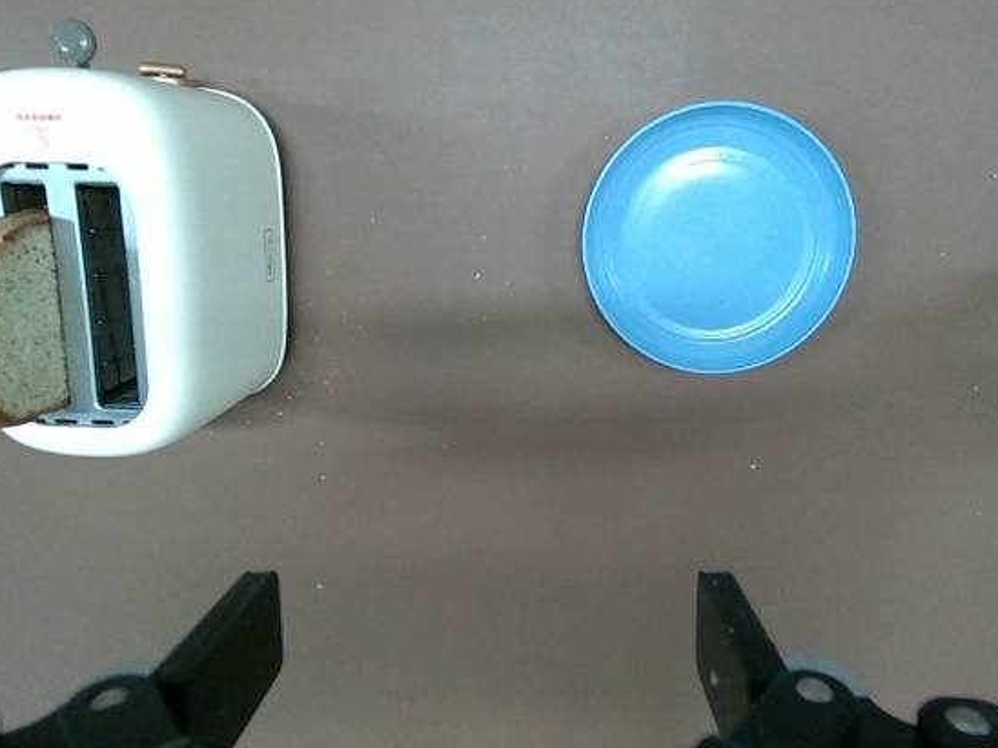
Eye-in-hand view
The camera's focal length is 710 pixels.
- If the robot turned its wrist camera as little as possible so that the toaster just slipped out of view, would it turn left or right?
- Right
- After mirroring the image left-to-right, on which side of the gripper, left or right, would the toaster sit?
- Right
